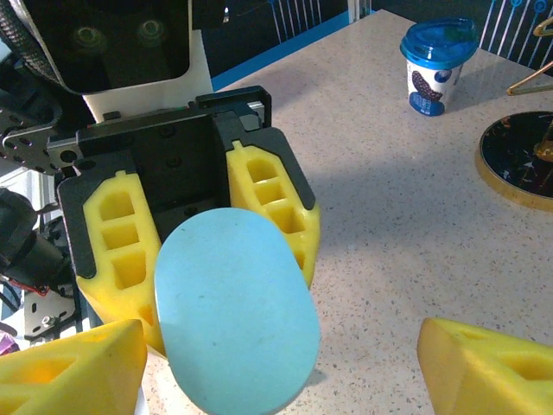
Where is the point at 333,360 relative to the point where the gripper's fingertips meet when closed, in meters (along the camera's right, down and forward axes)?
(0.054, 0.115, 0.245)

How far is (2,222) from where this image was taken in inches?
15.02

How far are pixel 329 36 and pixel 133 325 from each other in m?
0.773

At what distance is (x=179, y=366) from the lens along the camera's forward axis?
0.081 meters

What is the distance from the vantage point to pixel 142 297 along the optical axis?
10.1 cm

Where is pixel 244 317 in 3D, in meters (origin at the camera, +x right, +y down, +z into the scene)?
(-0.009, 0.028, 0.088)

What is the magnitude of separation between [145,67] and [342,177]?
378 mm

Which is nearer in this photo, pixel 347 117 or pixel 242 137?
pixel 242 137

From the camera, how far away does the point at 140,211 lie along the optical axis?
4.45 inches

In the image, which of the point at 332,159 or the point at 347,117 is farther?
the point at 347,117

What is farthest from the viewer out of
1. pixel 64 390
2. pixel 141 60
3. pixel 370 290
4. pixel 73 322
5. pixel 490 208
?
pixel 73 322

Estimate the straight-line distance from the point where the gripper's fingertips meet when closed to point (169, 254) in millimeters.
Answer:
40

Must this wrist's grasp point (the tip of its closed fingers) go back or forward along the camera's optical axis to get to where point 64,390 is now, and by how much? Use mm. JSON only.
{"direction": "back", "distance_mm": 33}

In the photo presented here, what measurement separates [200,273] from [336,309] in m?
0.301

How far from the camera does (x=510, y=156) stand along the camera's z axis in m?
0.413

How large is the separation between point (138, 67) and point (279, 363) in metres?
0.117

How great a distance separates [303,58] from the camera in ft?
2.284

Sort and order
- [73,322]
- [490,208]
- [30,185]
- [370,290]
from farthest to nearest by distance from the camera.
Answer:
[30,185] → [73,322] → [490,208] → [370,290]

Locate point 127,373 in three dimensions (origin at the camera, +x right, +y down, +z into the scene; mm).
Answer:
(-37, 40, 83)

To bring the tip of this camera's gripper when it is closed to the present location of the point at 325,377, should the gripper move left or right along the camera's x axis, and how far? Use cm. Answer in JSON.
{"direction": "right", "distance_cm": 4.5}

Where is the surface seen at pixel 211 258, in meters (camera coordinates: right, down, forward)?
(-0.019, 0.014, 0.097)

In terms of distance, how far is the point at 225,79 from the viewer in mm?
729

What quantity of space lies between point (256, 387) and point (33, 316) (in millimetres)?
484

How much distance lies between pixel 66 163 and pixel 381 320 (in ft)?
1.038

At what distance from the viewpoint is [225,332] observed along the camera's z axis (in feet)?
0.280

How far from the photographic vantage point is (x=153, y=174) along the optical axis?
152mm

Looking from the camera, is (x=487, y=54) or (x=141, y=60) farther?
(x=487, y=54)
